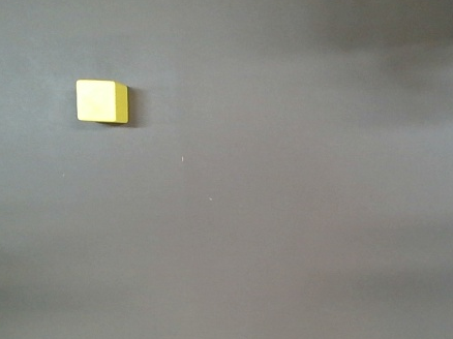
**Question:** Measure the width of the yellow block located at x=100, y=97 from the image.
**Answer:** About 6.3 centimetres.

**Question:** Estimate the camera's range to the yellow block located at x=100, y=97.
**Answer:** It's 49.6 centimetres away.

